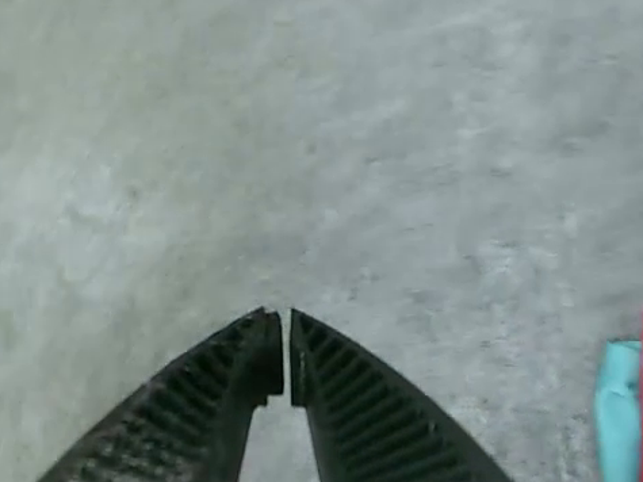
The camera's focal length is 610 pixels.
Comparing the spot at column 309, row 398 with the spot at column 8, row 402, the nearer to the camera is the spot at column 309, row 398.
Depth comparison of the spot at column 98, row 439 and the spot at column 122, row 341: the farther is the spot at column 122, row 341.
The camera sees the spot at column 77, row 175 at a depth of 323 mm.
